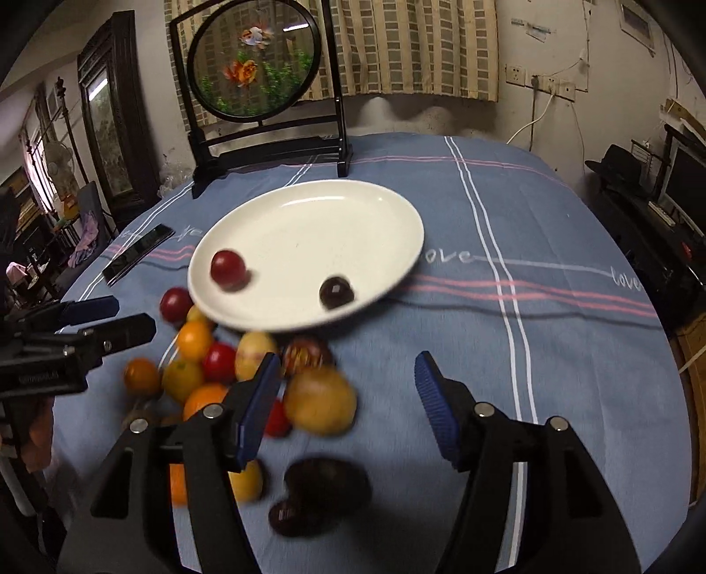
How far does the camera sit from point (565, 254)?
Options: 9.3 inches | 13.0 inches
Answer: 9.3 inches
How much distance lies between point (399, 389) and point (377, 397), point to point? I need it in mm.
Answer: 15 millimeters
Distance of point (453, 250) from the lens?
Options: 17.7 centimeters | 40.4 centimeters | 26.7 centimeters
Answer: 26.7 centimeters
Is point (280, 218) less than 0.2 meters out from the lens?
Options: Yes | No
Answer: No
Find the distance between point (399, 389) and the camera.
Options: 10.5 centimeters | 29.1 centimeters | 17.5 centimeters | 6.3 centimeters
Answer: 17.5 centimeters
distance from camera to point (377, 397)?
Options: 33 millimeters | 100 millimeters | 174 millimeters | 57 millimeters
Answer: 174 millimeters
